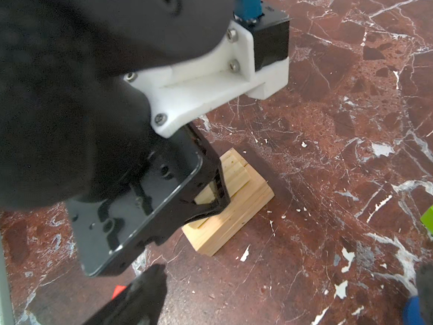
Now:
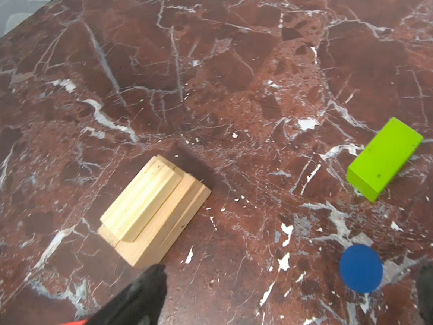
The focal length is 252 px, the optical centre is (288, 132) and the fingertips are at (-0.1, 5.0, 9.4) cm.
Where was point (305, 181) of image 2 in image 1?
[373, 209]
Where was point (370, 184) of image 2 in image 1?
out of view
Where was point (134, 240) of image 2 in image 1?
[199, 227]
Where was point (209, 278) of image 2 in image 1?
[262, 283]
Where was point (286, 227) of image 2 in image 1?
[347, 252]
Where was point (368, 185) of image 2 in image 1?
out of view
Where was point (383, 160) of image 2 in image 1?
out of view
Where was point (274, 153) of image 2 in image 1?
[342, 172]
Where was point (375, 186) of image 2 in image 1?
out of view
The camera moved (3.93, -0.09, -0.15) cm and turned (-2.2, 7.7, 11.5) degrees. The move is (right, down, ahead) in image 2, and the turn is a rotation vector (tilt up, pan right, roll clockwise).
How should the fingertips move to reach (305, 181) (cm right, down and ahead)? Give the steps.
Match in image 1: (373, 209)
Lens distortion: small
Corrected for the turn = (373, 209) rotated by (2.2, -7.7, -11.5) degrees = (348, 182)
Parallax in x = 348 − 305 = 43 px
Pixels from centre = 348 − 288 = 60 px
Depth = (focal length × move right − pixels from centre × move ahead) ÷ parallax = (252 × 3.93 − 60 × (-0.15)) ÷ 43 = (990.36 − (-9)) ÷ 43 = 999.36 ÷ 43 = 23.2 cm
Right of the camera ≈ 1.5 cm
Down from the camera ≈ 4.2 cm
From the fingertips = (right, down, depth) − fingertips = (1.5, 4.2, 23.2) − (-0.1, 5.0, 9.4) = (1.6, -0.8, 13.8) cm
If I closed now, would that point be between the fingertips? no
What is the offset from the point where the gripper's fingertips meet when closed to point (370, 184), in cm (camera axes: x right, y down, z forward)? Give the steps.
Match in image 1: out of view, so can't triangulate
Estimated depth ≈ 19.7 cm
Right of the camera ≈ 6.4 cm
Down from the camera ≈ 3.8 cm
From the fingertips = (right, down, depth) − fingertips = (6.4, 3.8, 19.7) − (-0.1, 5.0, 9.4) = (6.5, -1.2, 10.3) cm
If I closed now, would that point be between the fingertips? no
